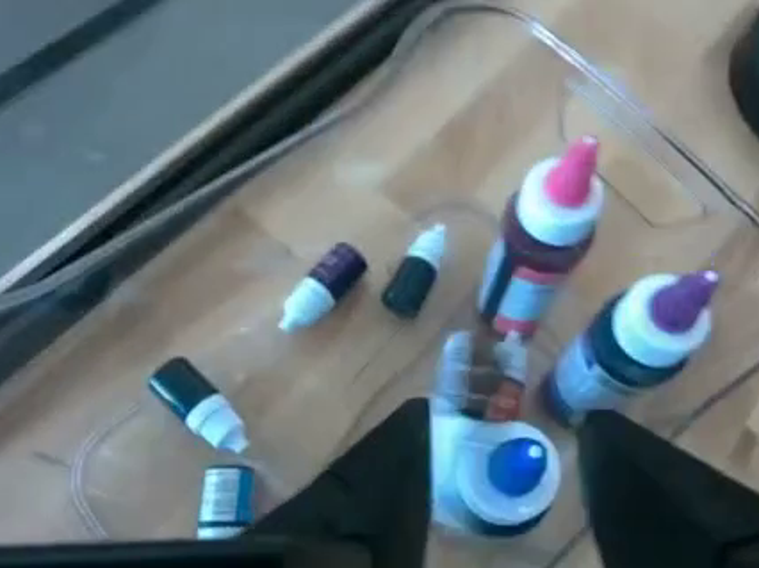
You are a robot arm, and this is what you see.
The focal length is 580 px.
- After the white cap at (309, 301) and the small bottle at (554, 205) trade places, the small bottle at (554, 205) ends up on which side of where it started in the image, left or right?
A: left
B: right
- A
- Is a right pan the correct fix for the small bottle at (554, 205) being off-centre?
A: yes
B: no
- A
